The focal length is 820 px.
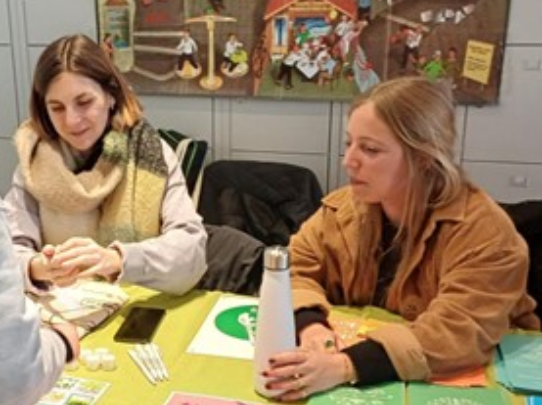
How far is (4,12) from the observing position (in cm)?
348

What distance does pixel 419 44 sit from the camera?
3148 mm

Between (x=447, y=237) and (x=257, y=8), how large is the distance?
6.14ft

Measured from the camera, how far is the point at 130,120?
1.93 metres

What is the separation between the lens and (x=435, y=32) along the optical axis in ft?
10.2

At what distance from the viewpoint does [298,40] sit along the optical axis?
10.6 ft

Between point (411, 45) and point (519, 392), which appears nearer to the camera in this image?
point (519, 392)

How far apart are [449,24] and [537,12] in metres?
0.29

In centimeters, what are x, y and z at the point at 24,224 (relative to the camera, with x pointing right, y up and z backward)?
(-58, -5, -188)

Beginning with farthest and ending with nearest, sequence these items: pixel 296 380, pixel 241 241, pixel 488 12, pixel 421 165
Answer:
pixel 488 12 → pixel 241 241 → pixel 421 165 → pixel 296 380

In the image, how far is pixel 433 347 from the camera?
1.43 m

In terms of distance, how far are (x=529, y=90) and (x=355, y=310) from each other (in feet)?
5.54

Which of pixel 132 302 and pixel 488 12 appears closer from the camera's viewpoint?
pixel 132 302

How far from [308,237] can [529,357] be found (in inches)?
19.6

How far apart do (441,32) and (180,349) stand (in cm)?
198

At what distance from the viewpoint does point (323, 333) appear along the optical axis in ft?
4.98

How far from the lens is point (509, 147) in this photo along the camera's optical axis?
125 inches

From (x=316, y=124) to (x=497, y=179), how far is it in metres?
0.71

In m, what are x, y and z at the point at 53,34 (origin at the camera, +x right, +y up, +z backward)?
(-0.93, 0.72, -3.47)

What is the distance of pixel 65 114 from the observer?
1.82 meters

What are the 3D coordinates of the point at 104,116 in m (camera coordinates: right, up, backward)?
(-0.39, 0.20, -1.89)

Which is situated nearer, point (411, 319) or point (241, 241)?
point (411, 319)

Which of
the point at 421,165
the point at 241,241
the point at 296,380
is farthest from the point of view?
the point at 241,241
